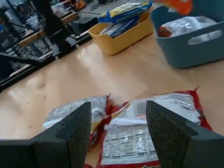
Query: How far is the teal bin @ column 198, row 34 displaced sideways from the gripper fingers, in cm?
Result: right by 14.0 centimetres
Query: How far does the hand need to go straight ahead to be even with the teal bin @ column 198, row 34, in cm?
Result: 15.8 centimetres
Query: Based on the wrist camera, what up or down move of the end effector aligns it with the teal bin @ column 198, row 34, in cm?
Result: up by 4.4 centimetres
